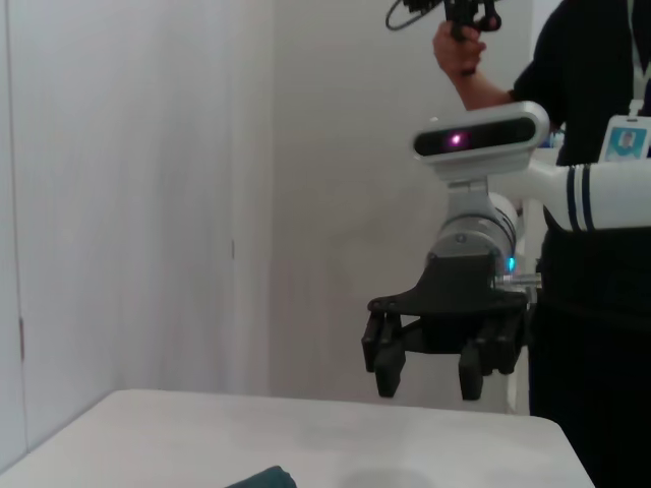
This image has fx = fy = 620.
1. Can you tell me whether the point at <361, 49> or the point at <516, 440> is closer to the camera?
the point at <516, 440>
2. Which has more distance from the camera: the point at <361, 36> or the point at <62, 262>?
the point at <361, 36>
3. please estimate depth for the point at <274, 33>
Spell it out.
one hundred fifty-five centimetres
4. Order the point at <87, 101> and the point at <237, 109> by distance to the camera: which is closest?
the point at <87, 101>
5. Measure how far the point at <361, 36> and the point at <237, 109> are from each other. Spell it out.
forty-four centimetres
